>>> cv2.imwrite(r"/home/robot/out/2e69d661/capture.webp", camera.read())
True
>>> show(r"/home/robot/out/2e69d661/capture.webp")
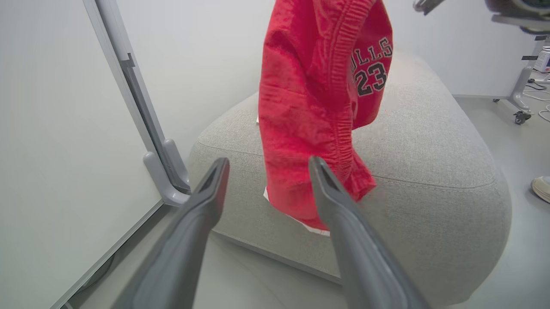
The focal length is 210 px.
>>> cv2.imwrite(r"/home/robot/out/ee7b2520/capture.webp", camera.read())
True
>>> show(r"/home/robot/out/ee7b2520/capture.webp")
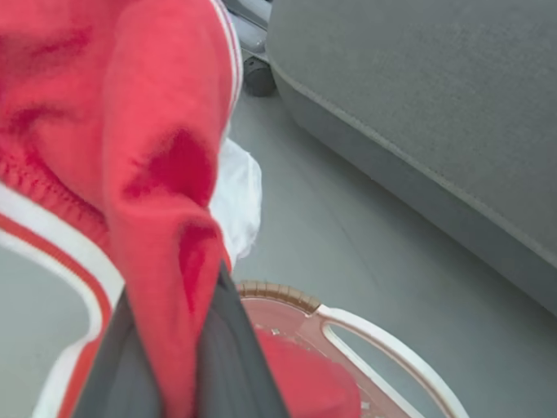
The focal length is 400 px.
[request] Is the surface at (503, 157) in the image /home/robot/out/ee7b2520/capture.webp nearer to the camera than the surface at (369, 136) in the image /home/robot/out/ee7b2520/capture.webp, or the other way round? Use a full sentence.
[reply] Between the surface at (369, 136) in the image /home/robot/out/ee7b2520/capture.webp and the surface at (503, 157) in the image /home/robot/out/ee7b2520/capture.webp, the one more in the foreground is the surface at (503, 157) in the image /home/robot/out/ee7b2520/capture.webp.
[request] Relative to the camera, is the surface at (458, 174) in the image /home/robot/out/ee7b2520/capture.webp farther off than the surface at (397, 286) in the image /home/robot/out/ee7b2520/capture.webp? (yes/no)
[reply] No.
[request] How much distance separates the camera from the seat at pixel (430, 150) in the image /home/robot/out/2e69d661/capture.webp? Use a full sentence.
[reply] The seat at pixel (430, 150) in the image /home/robot/out/2e69d661/capture.webp sits 29.1 centimeters from the camera.
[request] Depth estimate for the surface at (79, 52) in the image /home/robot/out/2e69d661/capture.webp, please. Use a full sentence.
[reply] As far as I can tell, the surface at (79, 52) in the image /home/robot/out/2e69d661/capture.webp is 42.7 centimeters from the camera.
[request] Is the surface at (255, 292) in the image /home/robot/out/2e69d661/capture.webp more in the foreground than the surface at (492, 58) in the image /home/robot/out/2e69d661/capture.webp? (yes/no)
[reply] Yes.
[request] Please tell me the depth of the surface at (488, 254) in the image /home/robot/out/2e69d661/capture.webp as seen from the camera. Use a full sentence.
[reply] Along the camera's viewing axis, the surface at (488, 254) in the image /home/robot/out/2e69d661/capture.webp is 25.5 centimeters out.
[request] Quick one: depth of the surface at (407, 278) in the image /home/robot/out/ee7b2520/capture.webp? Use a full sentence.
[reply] The camera depth at the surface at (407, 278) in the image /home/robot/out/ee7b2520/capture.webp is 49.5 centimeters.
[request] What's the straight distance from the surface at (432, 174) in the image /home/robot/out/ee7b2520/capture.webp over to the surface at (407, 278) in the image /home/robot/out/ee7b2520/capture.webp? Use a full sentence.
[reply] The actual distance between the surface at (432, 174) in the image /home/robot/out/ee7b2520/capture.webp and the surface at (407, 278) in the image /home/robot/out/ee7b2520/capture.webp is close to 13.6 centimeters.
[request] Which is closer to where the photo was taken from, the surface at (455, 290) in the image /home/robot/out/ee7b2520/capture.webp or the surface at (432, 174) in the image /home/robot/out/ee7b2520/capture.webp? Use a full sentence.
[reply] Of the surface at (455, 290) in the image /home/robot/out/ee7b2520/capture.webp and the surface at (432, 174) in the image /home/robot/out/ee7b2520/capture.webp, the one in front from the camera's view is the surface at (432, 174) in the image /home/robot/out/ee7b2520/capture.webp.
